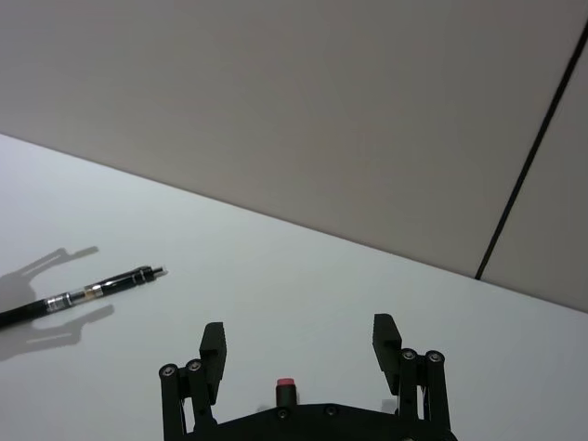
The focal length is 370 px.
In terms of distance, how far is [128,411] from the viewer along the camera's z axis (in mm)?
236

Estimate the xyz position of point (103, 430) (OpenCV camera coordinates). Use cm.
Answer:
(-12.0, 13.2, 22.6)

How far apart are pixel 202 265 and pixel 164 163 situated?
16.5 cm

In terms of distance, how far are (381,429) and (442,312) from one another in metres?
0.218

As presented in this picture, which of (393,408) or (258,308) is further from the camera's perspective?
(258,308)

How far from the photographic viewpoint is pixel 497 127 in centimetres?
24.7

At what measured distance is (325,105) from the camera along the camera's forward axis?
11.70 inches

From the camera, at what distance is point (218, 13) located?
295 millimetres

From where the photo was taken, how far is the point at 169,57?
34.5 cm

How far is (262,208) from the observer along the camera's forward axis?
403 mm

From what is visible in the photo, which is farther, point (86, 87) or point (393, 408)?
point (86, 87)

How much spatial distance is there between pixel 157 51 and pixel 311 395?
1.087 ft

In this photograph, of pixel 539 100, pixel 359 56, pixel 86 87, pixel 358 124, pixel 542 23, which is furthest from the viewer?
pixel 86 87

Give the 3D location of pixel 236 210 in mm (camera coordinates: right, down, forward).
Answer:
(-65, -11, 411)

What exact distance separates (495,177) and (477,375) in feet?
0.465

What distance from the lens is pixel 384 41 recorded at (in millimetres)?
249

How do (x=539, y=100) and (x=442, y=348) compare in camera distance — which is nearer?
(x=539, y=100)

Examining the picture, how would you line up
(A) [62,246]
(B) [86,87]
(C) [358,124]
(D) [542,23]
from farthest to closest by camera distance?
(B) [86,87], (A) [62,246], (C) [358,124], (D) [542,23]

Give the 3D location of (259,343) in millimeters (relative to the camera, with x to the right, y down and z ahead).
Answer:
(-26, 94, 277)

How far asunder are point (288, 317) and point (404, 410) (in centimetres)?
16.9

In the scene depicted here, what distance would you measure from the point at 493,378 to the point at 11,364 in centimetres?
34.4

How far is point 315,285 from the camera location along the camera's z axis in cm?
32.2

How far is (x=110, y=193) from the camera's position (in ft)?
1.440
